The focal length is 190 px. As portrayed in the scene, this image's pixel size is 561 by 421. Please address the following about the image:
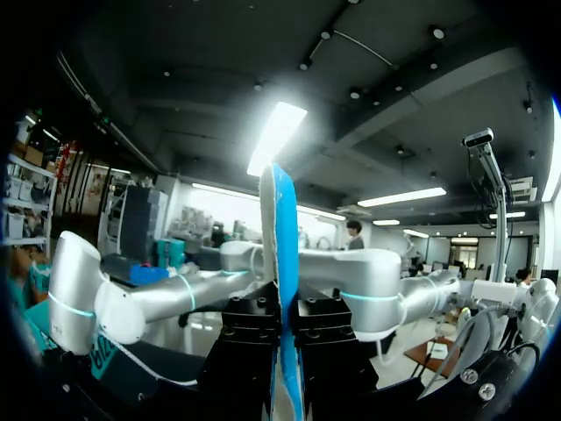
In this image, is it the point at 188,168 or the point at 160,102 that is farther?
the point at 188,168

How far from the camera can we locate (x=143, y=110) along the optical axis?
244.2cm

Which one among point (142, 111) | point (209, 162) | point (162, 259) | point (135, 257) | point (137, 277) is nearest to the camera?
point (137, 277)

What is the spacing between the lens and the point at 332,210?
5.317m

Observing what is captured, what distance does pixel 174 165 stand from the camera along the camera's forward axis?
4.621 m

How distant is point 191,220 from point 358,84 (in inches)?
196.88

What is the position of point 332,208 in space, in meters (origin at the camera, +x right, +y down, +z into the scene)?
(1.394, -0.205, 5.356)

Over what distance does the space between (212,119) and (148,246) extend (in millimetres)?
2415

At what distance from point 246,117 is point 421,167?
336.5cm

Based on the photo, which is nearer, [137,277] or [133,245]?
[137,277]

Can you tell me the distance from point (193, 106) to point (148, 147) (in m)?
2.285

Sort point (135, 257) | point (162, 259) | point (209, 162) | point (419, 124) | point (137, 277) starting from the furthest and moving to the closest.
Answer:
point (209, 162) > point (419, 124) > point (162, 259) > point (135, 257) > point (137, 277)

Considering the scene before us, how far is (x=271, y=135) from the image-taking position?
2345 millimetres

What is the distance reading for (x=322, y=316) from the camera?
7.4 centimetres

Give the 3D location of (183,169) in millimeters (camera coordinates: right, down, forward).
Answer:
(-2947, -1319, 4681)

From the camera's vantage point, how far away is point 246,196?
5250mm

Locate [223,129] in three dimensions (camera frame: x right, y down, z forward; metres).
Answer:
(-1.148, -1.604, 3.067)

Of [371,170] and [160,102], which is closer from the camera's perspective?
[160,102]

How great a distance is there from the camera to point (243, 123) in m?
2.784

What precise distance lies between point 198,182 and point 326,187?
3.657 m

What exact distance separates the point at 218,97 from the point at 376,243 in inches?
221.64

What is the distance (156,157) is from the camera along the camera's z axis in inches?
149.83

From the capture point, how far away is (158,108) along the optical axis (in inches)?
96.98
